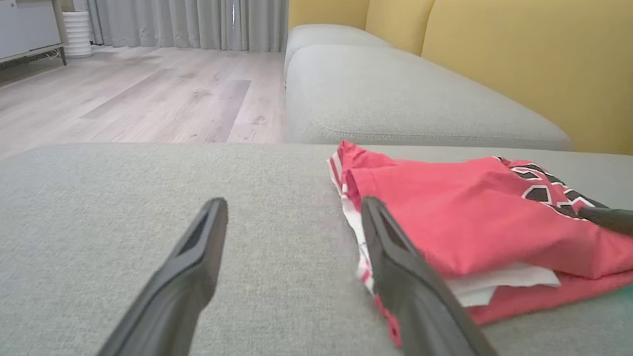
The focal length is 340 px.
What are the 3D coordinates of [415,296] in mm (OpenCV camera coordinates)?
(21, 26, 73)

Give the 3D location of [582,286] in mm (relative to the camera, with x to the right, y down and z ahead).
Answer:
(177, 72, 229)

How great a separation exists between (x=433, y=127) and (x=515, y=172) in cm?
36.2

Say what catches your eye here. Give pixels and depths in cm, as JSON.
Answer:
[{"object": "jersey", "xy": [471, 215], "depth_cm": 24.3}]

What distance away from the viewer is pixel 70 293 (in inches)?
7.82

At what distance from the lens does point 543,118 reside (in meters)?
0.763

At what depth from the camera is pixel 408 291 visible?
77 millimetres

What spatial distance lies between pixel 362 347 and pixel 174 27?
3.858m

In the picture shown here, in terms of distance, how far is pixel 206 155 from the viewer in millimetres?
393

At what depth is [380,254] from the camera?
8.6cm

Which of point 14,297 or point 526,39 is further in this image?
point 526,39

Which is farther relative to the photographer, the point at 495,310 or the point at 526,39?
the point at 526,39

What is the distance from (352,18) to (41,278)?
2741mm

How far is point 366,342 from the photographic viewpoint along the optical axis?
7.52 inches

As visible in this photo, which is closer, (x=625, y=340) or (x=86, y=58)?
(x=625, y=340)

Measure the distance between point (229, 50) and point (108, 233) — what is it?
3.559m

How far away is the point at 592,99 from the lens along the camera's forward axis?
706 mm

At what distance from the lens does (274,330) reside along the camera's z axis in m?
0.192
